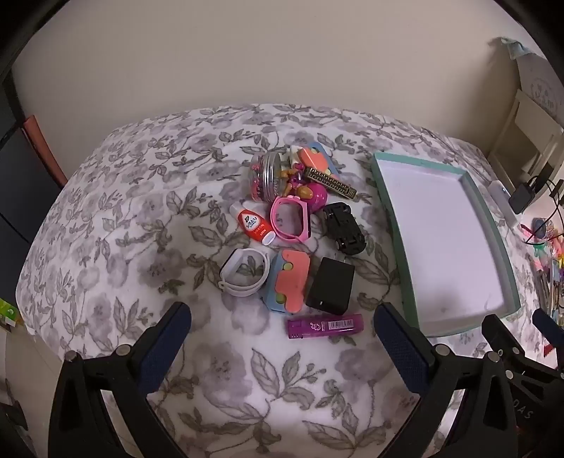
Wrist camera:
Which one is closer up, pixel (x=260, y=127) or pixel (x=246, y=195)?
pixel (x=246, y=195)
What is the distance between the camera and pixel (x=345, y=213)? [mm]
266
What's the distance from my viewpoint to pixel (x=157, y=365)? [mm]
68
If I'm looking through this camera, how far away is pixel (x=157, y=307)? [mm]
232
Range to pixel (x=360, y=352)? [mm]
200
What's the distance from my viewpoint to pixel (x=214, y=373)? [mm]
193
